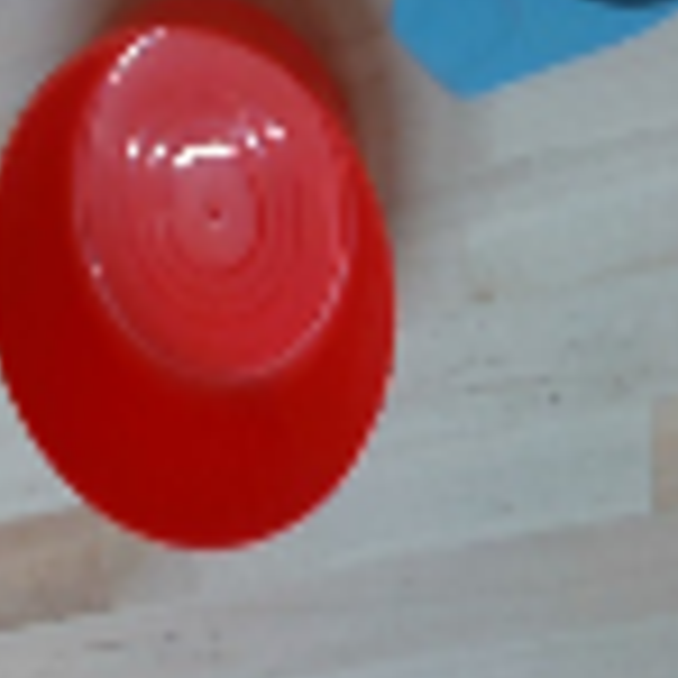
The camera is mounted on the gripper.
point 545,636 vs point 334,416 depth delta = 74 mm
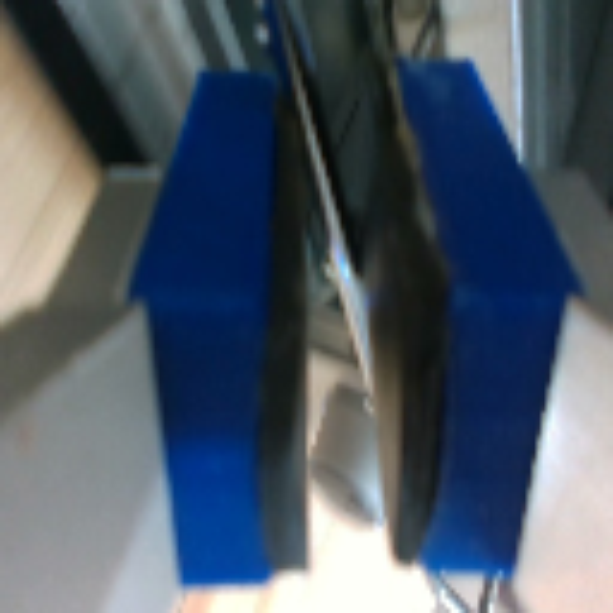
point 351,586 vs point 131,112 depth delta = 231 mm
